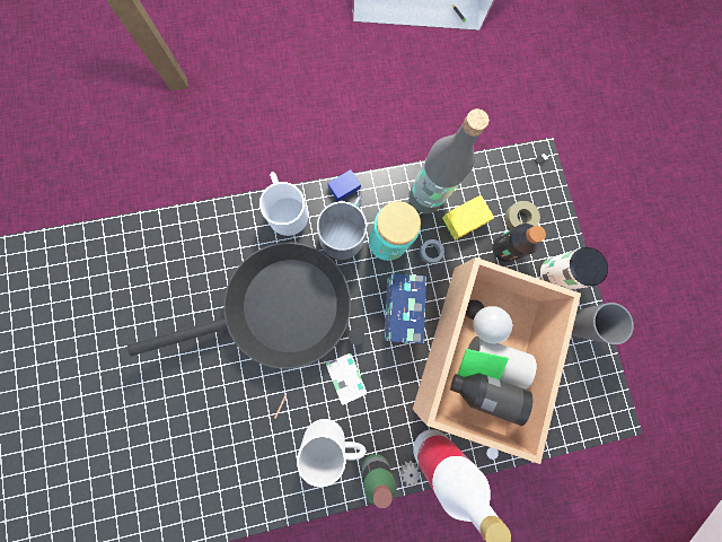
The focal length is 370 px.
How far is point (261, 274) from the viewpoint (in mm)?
746

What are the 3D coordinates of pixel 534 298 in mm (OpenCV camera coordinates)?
(359, 57, 763)

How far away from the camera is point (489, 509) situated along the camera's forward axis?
1.493 feet

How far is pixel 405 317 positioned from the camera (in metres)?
0.678

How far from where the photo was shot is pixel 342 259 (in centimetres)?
75.8

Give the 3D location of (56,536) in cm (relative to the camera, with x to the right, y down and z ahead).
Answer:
(-54.5, 47.6, 65.9)

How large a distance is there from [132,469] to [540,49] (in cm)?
216.8

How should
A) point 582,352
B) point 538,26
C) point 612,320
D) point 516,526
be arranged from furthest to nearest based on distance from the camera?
point 538,26 → point 516,526 → point 582,352 → point 612,320

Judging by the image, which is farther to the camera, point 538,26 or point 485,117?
point 538,26

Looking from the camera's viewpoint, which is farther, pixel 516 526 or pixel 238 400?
pixel 516 526

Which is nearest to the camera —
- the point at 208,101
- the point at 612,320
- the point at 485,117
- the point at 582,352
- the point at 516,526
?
the point at 485,117

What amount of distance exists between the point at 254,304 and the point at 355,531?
1127mm

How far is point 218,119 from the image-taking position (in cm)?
158.5

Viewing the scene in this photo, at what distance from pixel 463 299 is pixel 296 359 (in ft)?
1.085

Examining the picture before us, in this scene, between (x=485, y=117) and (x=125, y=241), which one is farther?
(x=125, y=241)

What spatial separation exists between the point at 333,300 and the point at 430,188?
29.0 centimetres

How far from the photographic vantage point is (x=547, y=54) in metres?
1.728

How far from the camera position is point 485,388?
0.606 metres

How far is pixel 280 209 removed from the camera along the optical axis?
768 millimetres

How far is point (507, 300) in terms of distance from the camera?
30.26 inches

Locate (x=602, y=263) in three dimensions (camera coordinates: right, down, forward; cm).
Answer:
(44.7, -1.4, 68.0)

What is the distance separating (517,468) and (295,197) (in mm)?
1374

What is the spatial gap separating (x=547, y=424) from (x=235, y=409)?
1.852ft
